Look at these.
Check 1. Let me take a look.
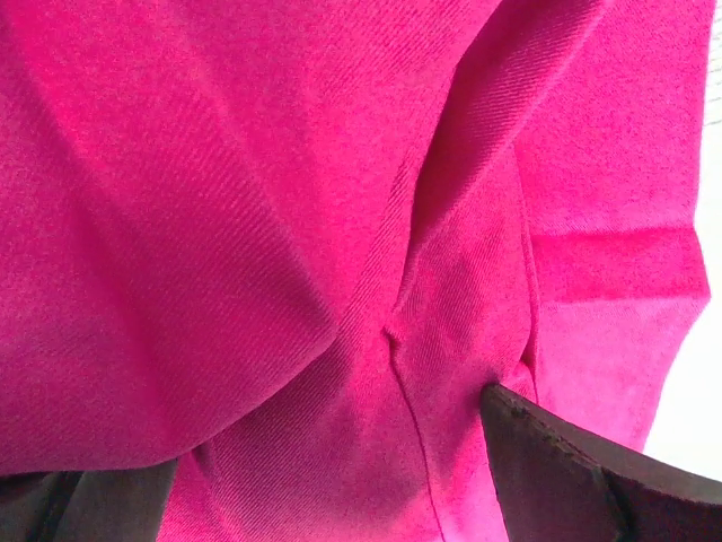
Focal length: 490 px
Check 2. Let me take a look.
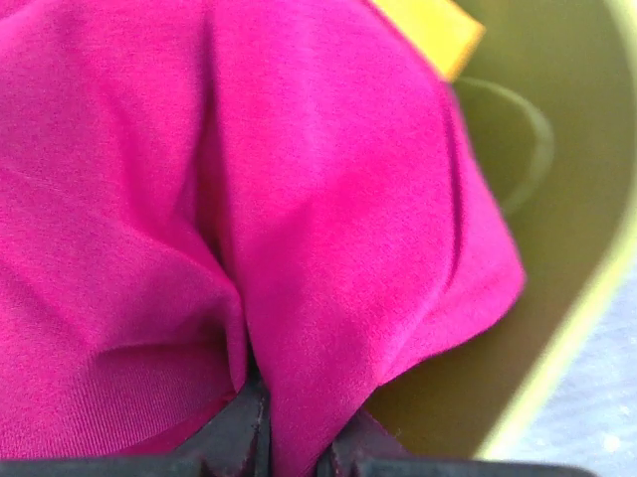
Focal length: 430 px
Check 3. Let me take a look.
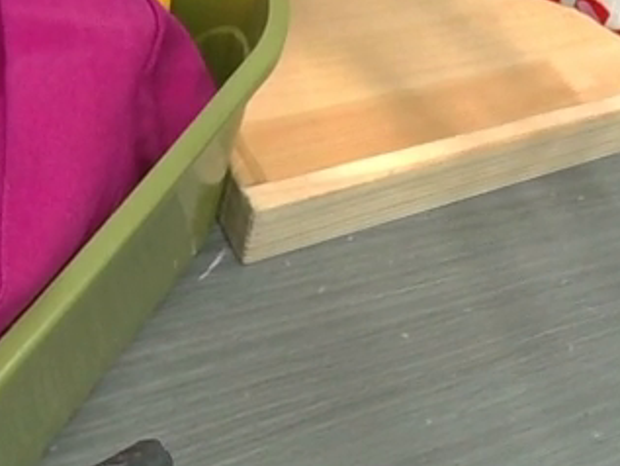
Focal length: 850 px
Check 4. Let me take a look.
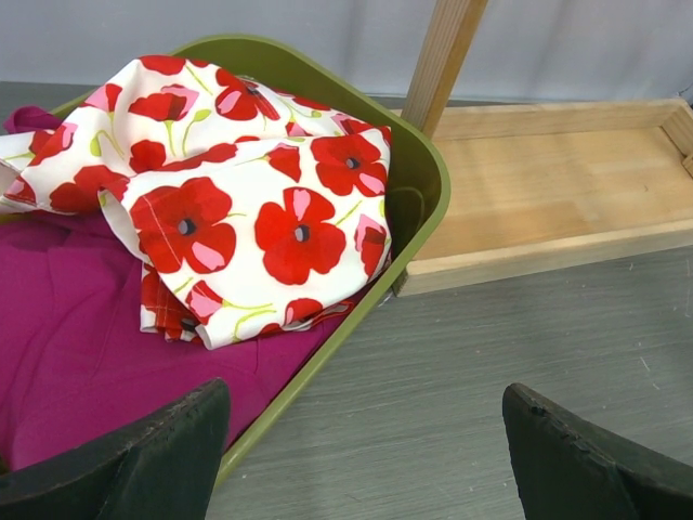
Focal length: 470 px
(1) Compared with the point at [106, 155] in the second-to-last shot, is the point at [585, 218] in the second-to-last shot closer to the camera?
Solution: nope
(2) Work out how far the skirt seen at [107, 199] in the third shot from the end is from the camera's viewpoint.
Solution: 10.7 centimeters, roughly.
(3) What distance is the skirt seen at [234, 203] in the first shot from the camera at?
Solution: It's about 8.6 centimeters away.
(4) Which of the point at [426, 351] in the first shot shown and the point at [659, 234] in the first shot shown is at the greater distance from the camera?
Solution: The point at [659, 234] in the first shot shown lies farther out.
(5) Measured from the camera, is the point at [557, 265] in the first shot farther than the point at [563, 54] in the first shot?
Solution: yep
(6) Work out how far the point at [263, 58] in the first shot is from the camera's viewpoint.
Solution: The depth is 8.2 centimeters.
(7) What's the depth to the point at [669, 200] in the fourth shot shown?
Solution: Maybe 62.5 centimeters.
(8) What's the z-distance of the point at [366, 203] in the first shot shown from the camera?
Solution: 10.3 centimeters, roughly.
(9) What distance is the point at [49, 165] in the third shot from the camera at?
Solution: Somewhere near 26.3 centimeters.
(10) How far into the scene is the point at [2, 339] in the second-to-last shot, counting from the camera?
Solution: 24.6 centimeters from the camera.
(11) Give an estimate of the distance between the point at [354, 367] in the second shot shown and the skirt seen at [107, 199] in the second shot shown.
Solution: 7.4 centimeters or so.
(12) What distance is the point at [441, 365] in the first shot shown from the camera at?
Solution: I'd say 12.6 centimeters.
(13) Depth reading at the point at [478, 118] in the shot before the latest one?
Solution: Looks like 54.4 centimeters.
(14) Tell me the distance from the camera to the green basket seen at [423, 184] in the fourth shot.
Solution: Depth: 40.5 centimeters.
